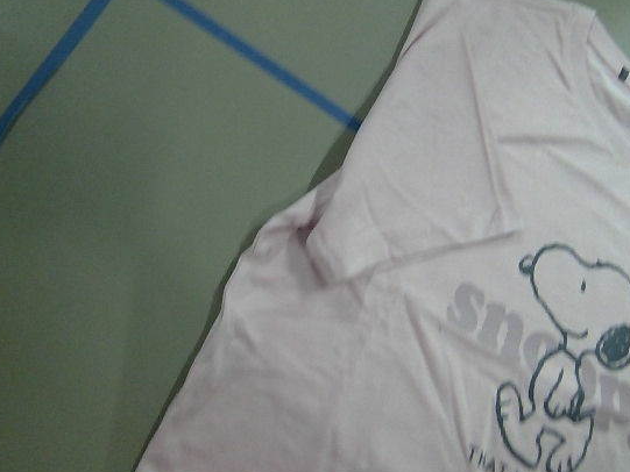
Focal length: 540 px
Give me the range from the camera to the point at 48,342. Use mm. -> 303 millimetres
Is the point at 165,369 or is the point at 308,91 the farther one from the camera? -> the point at 308,91
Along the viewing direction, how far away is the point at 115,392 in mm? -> 309 millimetres
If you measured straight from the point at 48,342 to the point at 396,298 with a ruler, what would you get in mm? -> 220 millimetres
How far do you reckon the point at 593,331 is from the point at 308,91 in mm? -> 284 millimetres
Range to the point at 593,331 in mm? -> 421 millimetres
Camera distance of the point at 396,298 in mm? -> 373 millimetres
